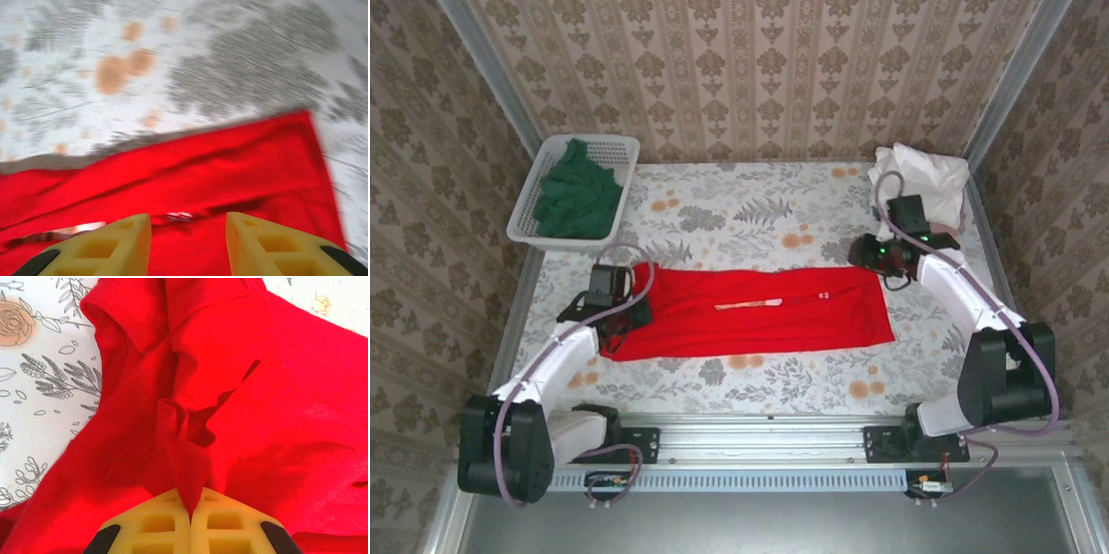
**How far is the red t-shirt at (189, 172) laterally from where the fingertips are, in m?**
Right: 0.004 m.

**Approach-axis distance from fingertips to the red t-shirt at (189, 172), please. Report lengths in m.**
0.110 m.

